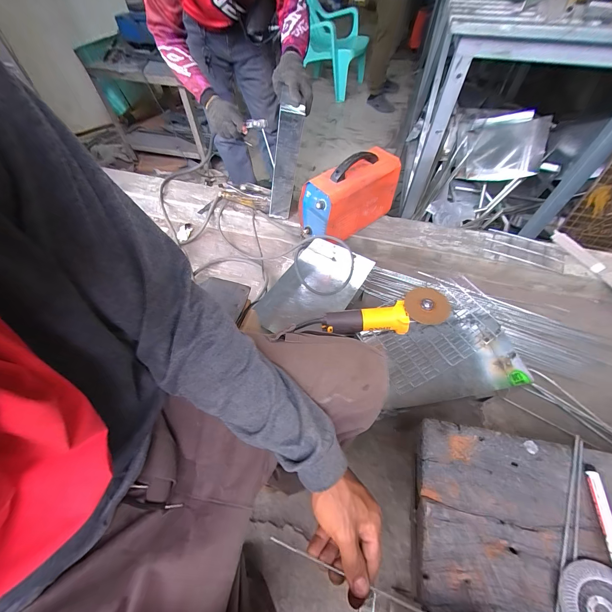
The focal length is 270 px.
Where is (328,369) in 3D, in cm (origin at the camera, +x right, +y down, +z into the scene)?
(2.9, 8.3, 35.6)

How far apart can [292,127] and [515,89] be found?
5.853ft

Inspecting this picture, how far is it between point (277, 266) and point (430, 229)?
1.910 feet

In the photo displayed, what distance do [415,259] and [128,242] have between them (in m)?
0.968

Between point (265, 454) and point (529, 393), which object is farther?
point (529, 393)

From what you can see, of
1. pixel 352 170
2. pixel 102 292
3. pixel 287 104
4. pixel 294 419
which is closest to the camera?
pixel 102 292

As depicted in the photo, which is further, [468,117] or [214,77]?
[468,117]

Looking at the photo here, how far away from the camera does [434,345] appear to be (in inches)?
26.66

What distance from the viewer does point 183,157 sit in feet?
5.993

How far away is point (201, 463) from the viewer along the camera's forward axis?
1.148 feet

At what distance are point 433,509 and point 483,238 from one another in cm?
93.9

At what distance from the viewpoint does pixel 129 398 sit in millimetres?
293

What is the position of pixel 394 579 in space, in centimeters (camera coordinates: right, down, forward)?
(18.8, 58.2, 58.2)

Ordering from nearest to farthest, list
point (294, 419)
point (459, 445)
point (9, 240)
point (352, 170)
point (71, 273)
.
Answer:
point (9, 240) < point (71, 273) < point (294, 419) < point (459, 445) < point (352, 170)

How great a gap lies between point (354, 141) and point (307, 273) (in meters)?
1.724

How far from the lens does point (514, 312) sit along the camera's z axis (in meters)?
0.911

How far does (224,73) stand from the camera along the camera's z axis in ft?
3.595

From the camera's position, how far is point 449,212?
4.087ft

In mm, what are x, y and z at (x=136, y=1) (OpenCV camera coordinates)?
(-837, -1505, 1352)

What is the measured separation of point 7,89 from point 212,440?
0.363 meters

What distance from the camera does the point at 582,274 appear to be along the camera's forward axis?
878mm

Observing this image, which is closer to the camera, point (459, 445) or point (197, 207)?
point (459, 445)

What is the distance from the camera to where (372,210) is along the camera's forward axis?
0.970 metres
